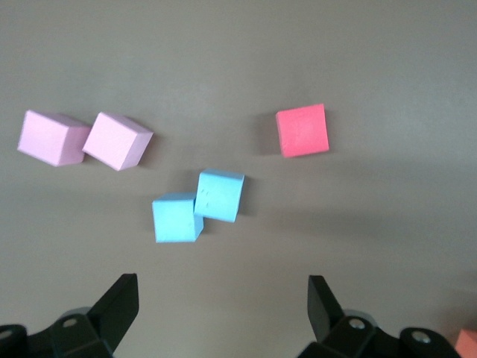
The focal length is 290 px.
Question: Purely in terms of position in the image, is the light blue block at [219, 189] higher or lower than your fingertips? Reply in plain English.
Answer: In the image, the light blue block at [219, 189] appears higher than the fingertips.

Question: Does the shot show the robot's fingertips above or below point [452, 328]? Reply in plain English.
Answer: The robot's fingertips appear above point [452, 328] in the shot.

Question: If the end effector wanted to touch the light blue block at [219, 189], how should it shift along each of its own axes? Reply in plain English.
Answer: Go 1 in left, 1 in up and 10 in forward.

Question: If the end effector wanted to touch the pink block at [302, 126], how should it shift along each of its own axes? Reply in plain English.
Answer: Go 4 in right, 5 in up and 9 in forward.

